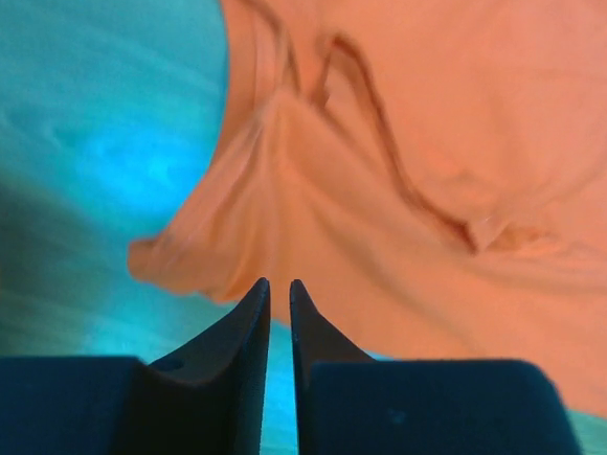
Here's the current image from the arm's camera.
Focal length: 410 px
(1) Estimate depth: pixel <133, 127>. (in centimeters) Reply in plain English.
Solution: Pixel <133, 127> has a depth from the camera of 22.9 cm.
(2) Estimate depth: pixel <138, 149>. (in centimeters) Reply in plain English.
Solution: Pixel <138, 149> has a depth from the camera of 23.0 cm.
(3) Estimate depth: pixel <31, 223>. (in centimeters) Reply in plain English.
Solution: Pixel <31, 223> has a depth from the camera of 21.9 cm.
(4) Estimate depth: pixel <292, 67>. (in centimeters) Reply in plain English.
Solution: Pixel <292, 67> has a depth from the camera of 24.8 cm.
